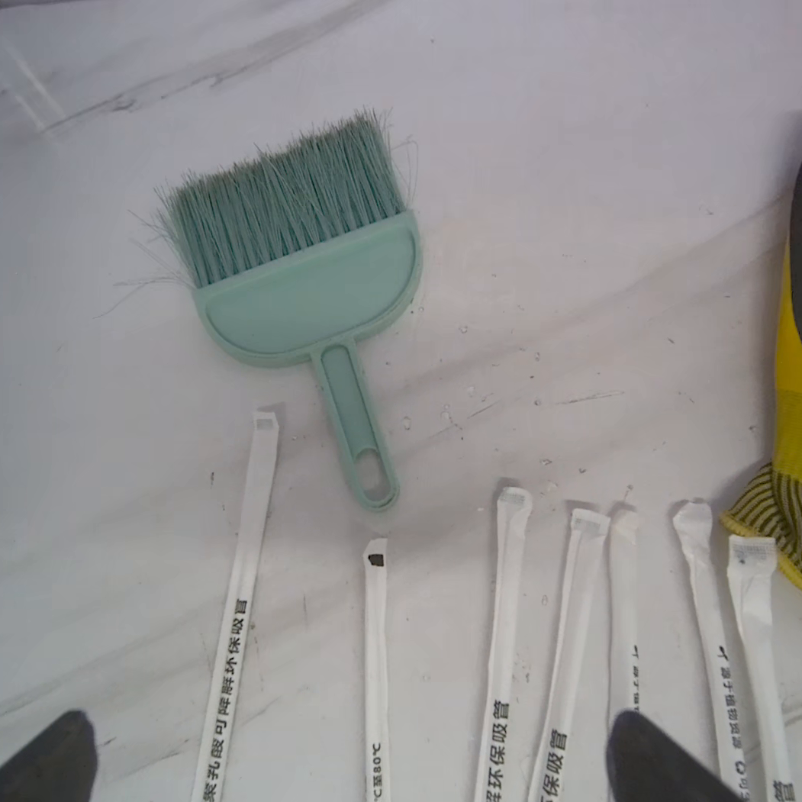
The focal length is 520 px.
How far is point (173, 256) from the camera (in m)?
0.281
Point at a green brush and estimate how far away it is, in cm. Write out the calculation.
Pixel: (295, 238)
Edge pixels: (263, 153), (388, 505)
Apparent size = sqrt((388 - 263)**2 + (505 - 153)**2) = 374 px
Real size ~ 19.0 cm
Distance = focal length * real size / apparent size = 520 * 19.0 / 374 = 26.4 cm
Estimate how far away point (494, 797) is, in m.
0.198
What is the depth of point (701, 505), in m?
0.215
